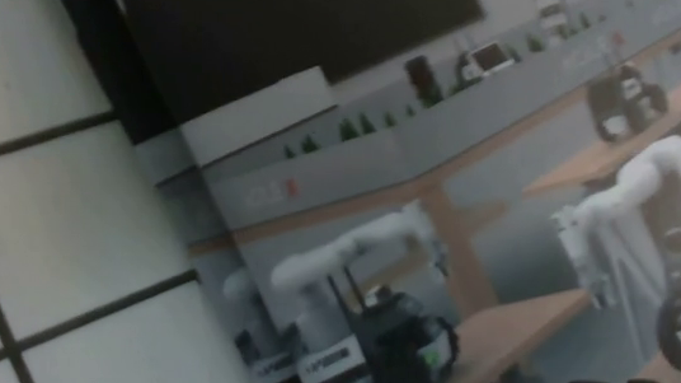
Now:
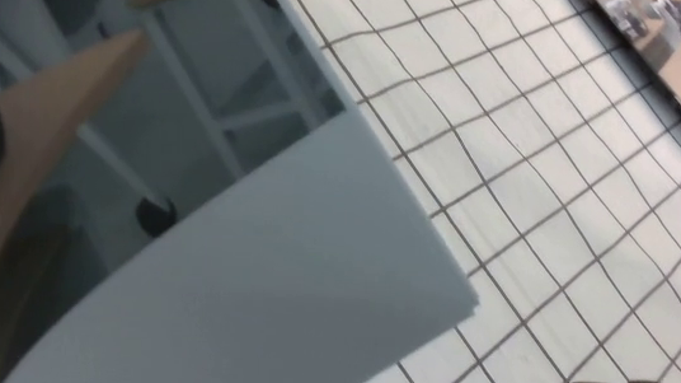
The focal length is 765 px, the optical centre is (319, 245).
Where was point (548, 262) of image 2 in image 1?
out of view
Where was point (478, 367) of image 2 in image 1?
out of view
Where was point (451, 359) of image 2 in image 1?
out of view
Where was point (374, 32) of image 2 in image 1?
out of view
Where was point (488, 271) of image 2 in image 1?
out of view
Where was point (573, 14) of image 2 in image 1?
out of view
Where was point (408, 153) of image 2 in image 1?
out of view
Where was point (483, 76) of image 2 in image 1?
out of view
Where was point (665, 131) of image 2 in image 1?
out of view
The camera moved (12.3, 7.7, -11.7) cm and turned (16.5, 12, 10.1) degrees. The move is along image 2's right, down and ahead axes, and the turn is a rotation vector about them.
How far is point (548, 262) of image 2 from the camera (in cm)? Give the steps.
In image 1: out of view, so can't triangulate
Depth ≈ 48.7 cm
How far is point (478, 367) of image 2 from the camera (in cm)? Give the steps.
In image 1: out of view, so can't triangulate
Depth ≈ 42.0 cm
